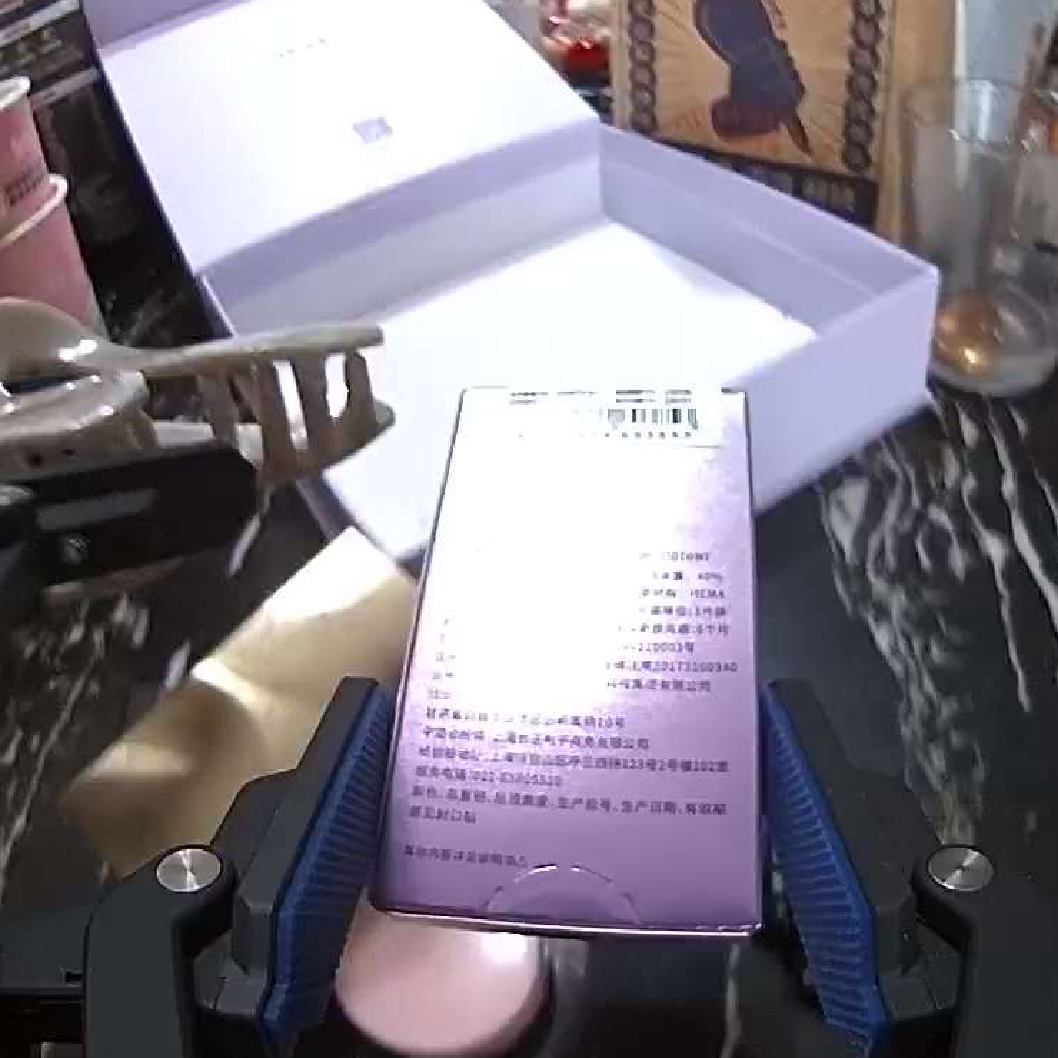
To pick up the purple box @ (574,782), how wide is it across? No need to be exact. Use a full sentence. A grasp on the purple box @ (574,782) requires a jaw opening of about 49 mm.
